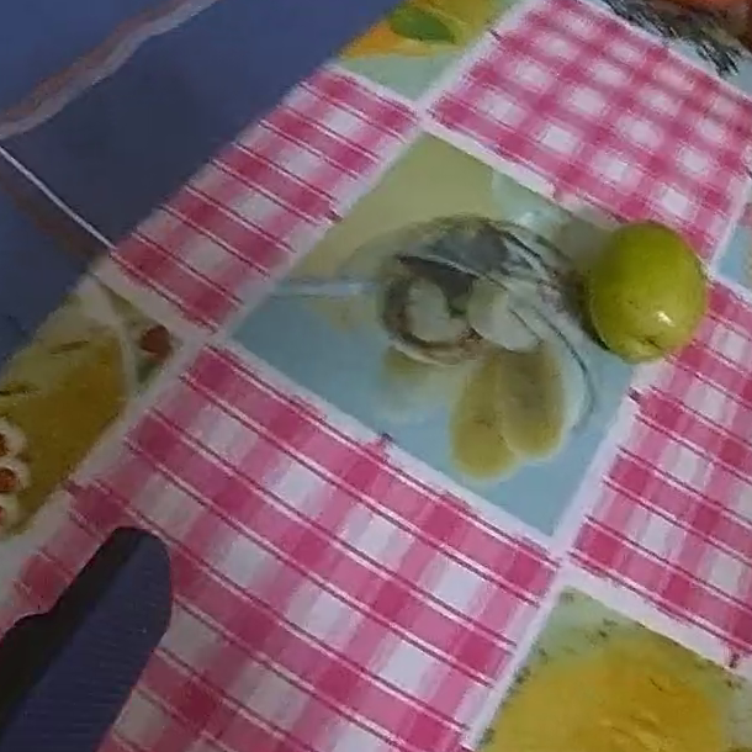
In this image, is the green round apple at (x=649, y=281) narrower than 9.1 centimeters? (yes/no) yes
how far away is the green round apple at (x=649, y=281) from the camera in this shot 23.1 centimeters
